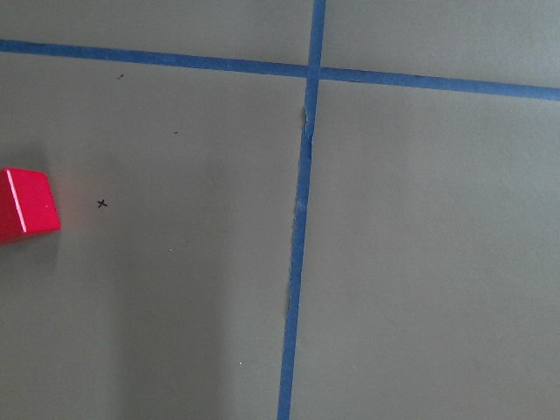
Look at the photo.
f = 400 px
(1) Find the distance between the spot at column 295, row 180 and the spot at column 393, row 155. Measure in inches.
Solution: ~3.4 inches.
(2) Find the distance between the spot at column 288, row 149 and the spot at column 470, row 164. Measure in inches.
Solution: ~6.1 inches.
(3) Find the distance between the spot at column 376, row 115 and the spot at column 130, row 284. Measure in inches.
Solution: ~9.9 inches.
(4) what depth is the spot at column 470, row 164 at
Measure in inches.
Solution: ~13.5 inches.
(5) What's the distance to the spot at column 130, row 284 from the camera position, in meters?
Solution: ~0.340 meters.
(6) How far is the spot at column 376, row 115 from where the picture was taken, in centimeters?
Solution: ~34.1 centimeters.
